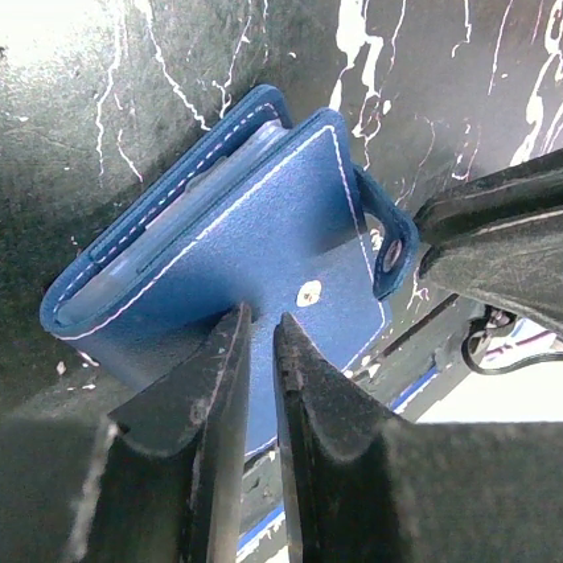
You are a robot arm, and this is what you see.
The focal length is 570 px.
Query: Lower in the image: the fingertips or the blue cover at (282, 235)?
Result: the fingertips
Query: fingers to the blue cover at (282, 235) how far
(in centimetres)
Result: 2.5
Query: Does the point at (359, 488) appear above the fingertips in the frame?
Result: no
